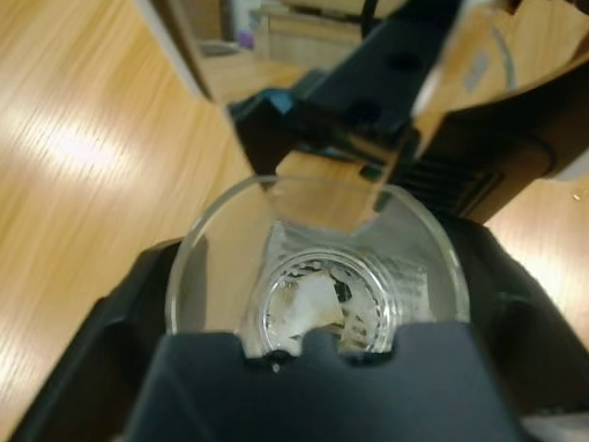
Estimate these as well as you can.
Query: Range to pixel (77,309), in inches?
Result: 8.0
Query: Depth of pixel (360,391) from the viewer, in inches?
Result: 1.8
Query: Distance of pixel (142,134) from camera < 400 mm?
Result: yes
